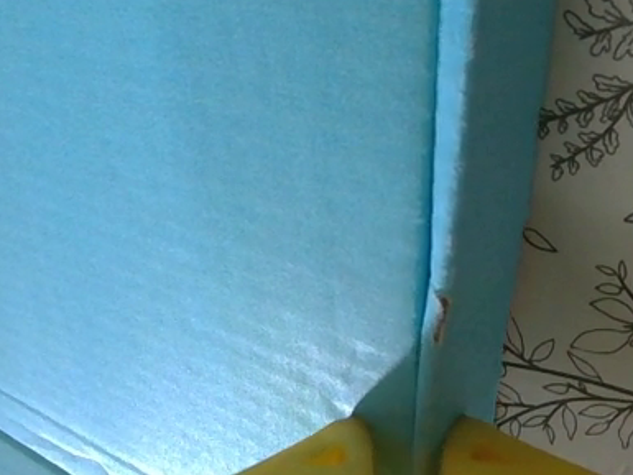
* **larger camera distance the point at (314,344) or the point at (120,239):** point at (120,239)
* **larger camera distance the point at (283,127) or the point at (89,209):** point at (89,209)
* **larger camera distance the point at (226,81) or the point at (140,469):** point at (140,469)
* **real distance the point at (267,308) to the point at (314,344) (cm):** 1.0
* **range to the point at (267,308) (cm):** 9.9
* **the point at (283,127) to the point at (140,469) dist (cm):** 9.1
